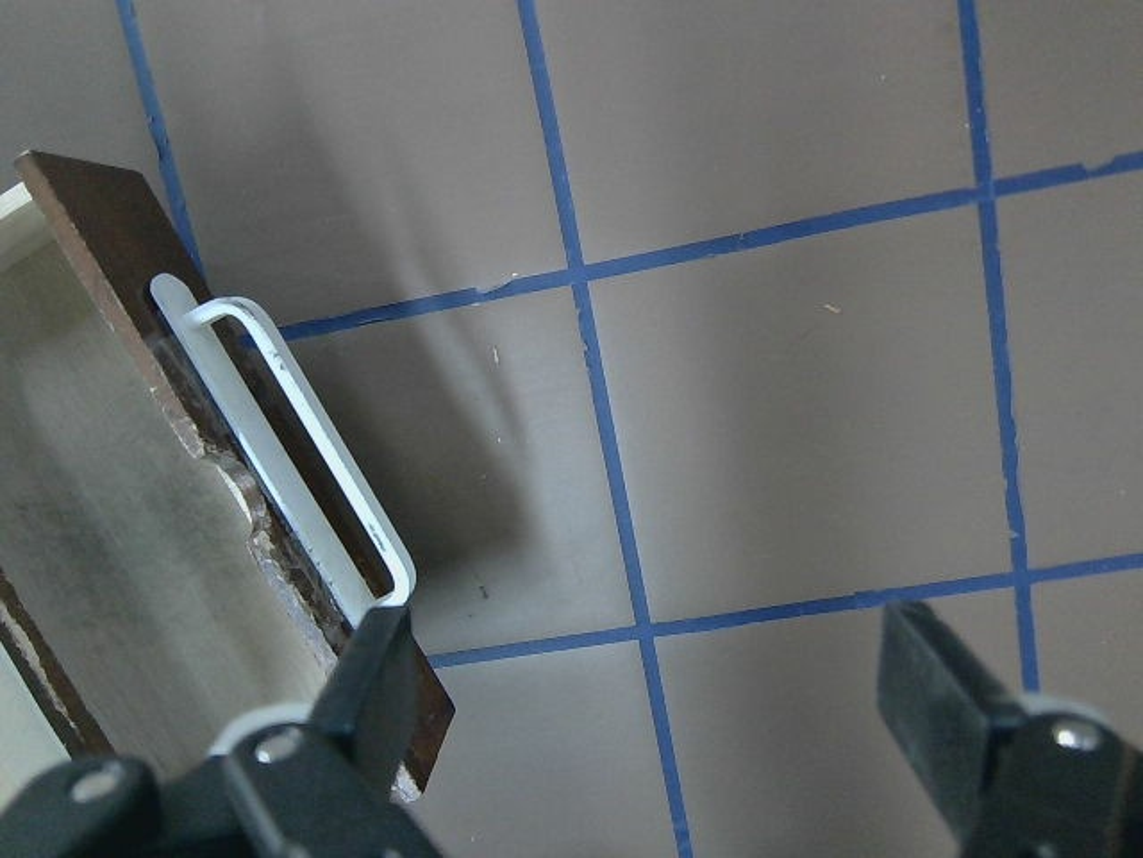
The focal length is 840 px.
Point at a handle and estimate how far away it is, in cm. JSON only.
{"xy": [188, 317], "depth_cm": 36.6}
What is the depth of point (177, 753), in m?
0.452
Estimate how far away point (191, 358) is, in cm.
36.2
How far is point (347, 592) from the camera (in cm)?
38.6
